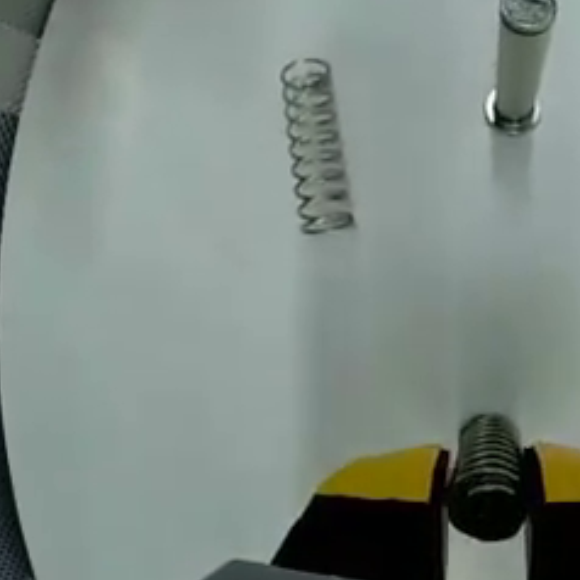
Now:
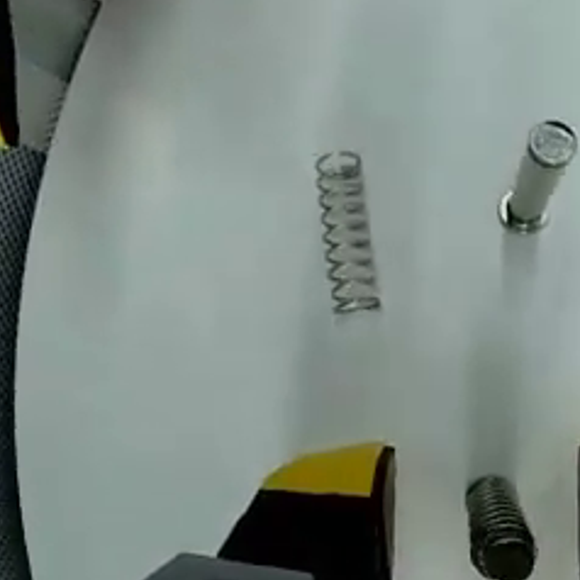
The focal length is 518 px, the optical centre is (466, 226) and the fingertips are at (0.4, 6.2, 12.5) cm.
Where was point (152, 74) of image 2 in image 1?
[123, 11]
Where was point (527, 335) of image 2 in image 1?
[522, 251]
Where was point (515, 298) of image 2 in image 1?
[508, 210]
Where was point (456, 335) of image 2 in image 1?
[441, 253]
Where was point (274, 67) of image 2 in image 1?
out of view
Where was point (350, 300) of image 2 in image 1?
[318, 217]
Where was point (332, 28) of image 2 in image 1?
out of view
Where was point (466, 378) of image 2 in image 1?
[453, 303]
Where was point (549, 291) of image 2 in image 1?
[547, 200]
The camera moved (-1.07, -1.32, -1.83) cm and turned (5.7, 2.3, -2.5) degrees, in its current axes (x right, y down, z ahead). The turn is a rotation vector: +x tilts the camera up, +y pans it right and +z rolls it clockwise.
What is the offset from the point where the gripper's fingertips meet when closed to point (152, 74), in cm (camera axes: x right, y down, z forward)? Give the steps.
Match in image 1: (123, 11)
Lens distortion: too large to triangulate
Depth ≈ 18.8 cm
Right of the camera ≈ -13.7 cm
Down from the camera ≈ -6.6 cm
From the fingertips = (right, down, depth) − fingertips = (-13.7, -6.6, 18.8) − (0.4, 6.2, 12.5) = (-14.1, -12.8, 6.3) cm
Between the fingers? no
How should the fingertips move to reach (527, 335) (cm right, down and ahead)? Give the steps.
Match in image 1: (522, 251)
Lens distortion: too large to triangulate
Depth ≈ 16.5 cm
Right of the camera = (x − centre x) × depth / focal length = (527 − 466) × 16.5 / 518 = 1.9 cm
Down from the camera = (y − centre y) × depth / focal length = (335 − 226) × 16.5 / 518 = 3.5 cm
From the fingertips = (right, down, depth) − fingertips = (1.9, 3.5, 16.5) − (0.4, 6.2, 12.5) = (1.5, -2.7, 4.0) cm
Between the fingers? no
